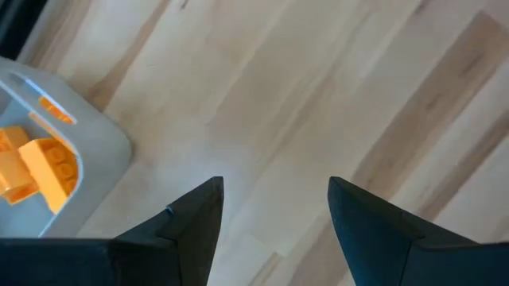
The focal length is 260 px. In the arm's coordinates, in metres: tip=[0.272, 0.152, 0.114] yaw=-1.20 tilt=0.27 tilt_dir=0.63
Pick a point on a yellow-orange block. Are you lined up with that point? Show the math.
Yellow-orange block: pixel (13, 135)
Going straight down, the gripper lands at: (278, 153)
Error right in the image ≈ -0.239 m
Error up in the image ≈ 0.019 m
Image right, in the arm's axes = (cos(yaw), sin(yaw)) = (cos(-1.20), sin(-1.20)) = (0.362, -0.932)
Image up, in the arm's axes = (-sin(yaw), cos(yaw)) = (0.932, 0.362)
Move = error right * image right + error up * image up = -0.239 * (0.362, -0.932) + 0.019 * (0.932, 0.362) = (-0.069, 0.230) m
Goal = tip + move = (0.272, 0.152) + (-0.069, 0.230) = (0.203, 0.382) m
Length of the move = sqrt((-0.069)^2 + 0.230^2) = 0.240 m
Lined up (within 0.02 m)? 0.240 >= 0.02, so no
